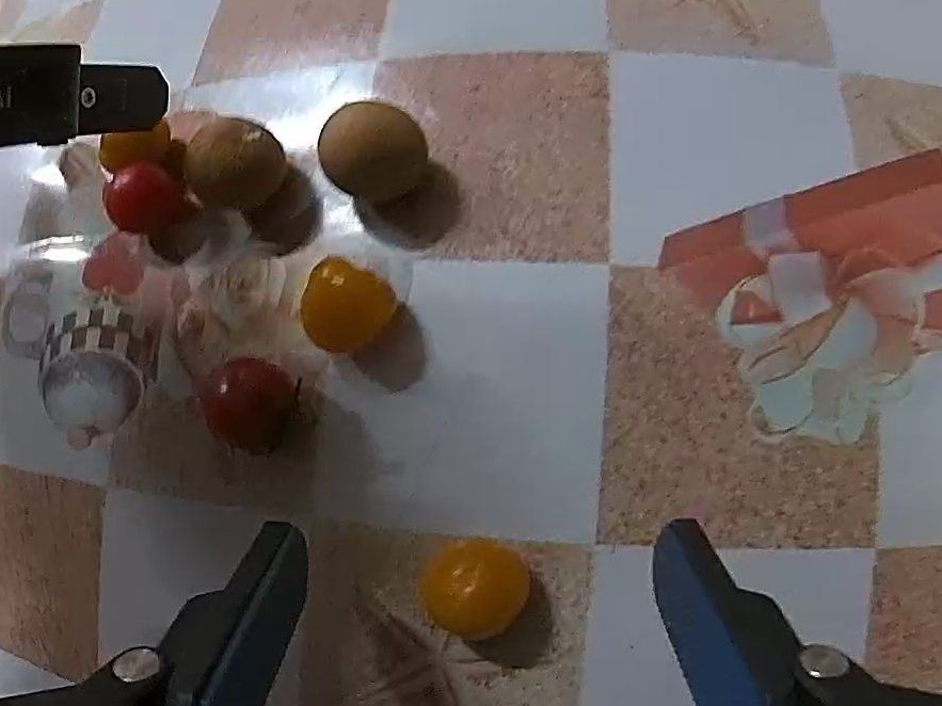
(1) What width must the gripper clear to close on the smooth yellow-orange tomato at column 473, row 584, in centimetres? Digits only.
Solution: 2.1
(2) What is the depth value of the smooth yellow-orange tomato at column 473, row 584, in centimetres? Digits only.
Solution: 12.4
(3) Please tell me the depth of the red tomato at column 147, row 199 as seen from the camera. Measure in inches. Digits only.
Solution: 6.3
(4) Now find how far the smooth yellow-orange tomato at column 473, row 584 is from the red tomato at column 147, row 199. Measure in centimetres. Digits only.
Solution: 13.2
